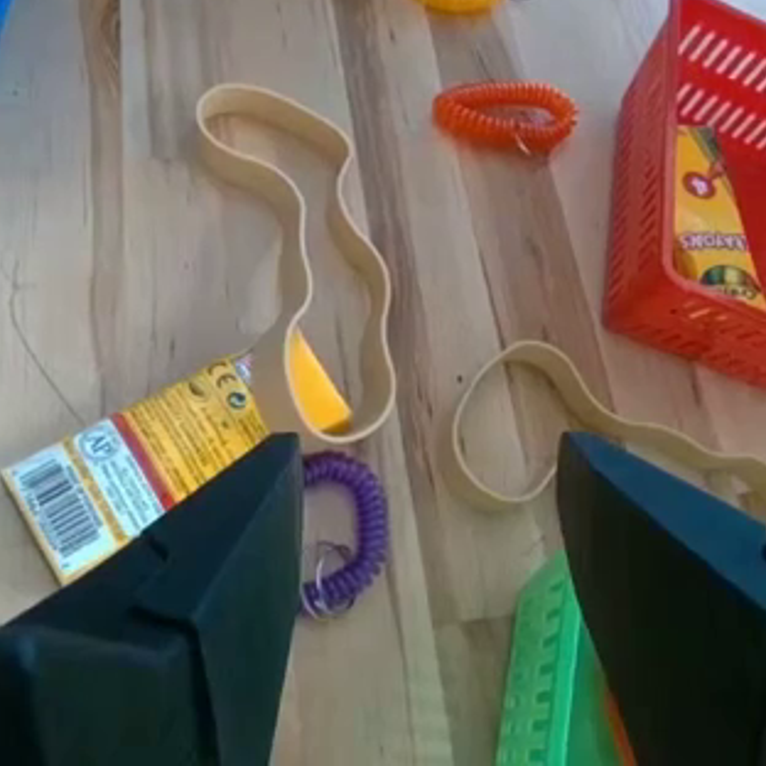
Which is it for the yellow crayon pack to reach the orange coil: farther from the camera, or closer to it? Farther.
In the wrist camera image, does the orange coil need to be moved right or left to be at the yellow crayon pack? Left.
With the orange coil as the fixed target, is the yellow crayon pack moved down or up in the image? Up.
